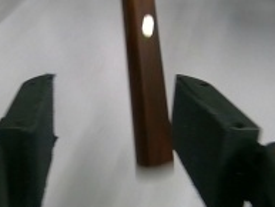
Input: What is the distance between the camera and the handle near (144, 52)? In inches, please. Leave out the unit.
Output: 4.1
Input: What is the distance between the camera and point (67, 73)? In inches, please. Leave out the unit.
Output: 8.0
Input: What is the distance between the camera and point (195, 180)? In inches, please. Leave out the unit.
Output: 3.6
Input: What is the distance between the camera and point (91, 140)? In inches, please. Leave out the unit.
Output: 7.1
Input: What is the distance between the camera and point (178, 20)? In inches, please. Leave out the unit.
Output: 10.5
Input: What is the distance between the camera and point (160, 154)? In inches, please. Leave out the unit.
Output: 3.9
